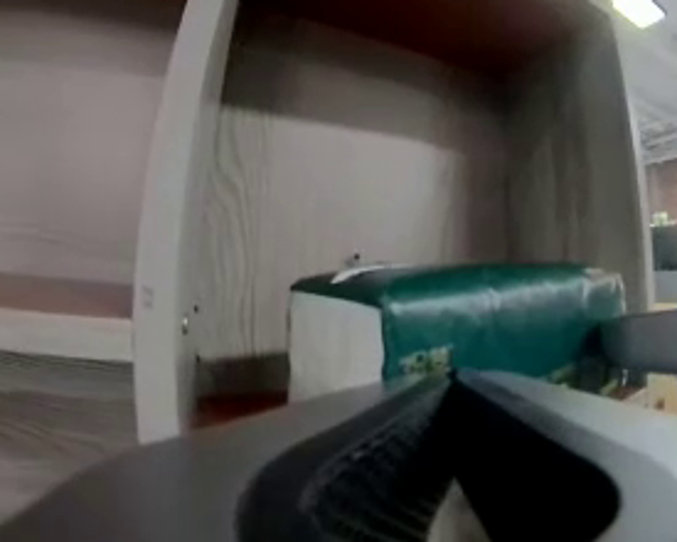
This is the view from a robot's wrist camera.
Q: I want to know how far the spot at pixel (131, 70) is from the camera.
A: 21.4 cm
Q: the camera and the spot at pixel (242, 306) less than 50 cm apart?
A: Yes
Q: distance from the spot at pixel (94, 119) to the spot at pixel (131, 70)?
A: 3.9 cm
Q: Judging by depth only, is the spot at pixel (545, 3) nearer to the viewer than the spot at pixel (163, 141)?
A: No
